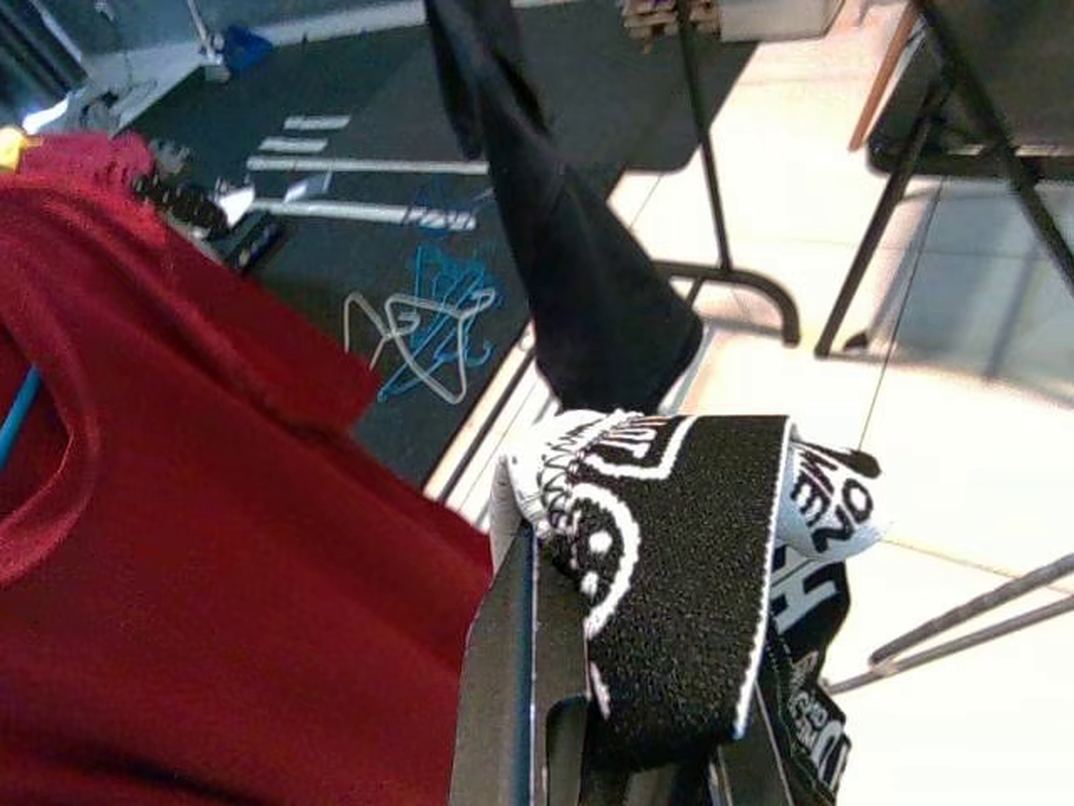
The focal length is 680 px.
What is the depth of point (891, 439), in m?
1.00
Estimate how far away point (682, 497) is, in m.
0.07
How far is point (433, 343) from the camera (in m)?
1.44
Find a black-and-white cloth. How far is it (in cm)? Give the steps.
Location: (702, 533)
Endpoints: (647, 766), (704, 416)
Size in the image = √((704 - 647)² + (766 - 416)²) = 355 px
Real size ≈ 3.9 cm
Distance from the camera = focal length × real size / size in the image = 680 × 3.9 / 355 = 7.5 cm
